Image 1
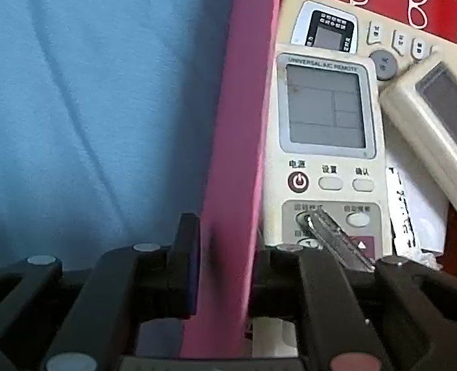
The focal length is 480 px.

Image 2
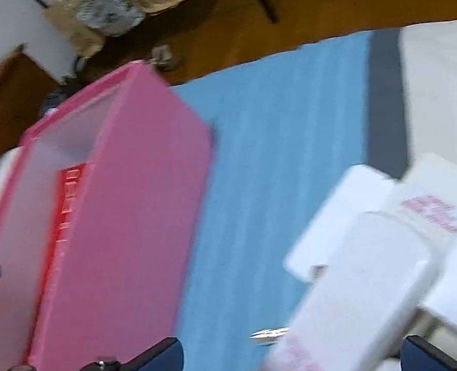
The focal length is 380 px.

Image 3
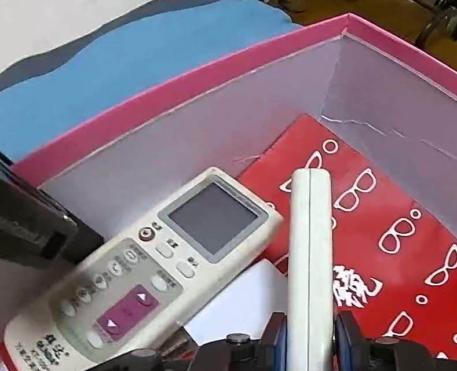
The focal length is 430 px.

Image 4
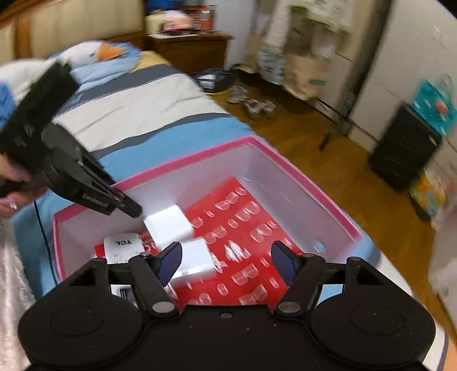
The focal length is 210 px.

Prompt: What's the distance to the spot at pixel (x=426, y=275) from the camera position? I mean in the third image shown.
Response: Close to 9.5 in.

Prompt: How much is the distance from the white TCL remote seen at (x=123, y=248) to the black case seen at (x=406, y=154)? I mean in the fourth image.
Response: Approximately 58.0 in.

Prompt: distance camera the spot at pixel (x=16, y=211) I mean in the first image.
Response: Estimated at 7.4 in.

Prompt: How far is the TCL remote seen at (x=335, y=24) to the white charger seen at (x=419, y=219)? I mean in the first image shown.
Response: Straight line: 3.9 in.

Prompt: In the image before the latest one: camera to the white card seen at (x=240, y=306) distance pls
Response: Roughly 8.1 in.

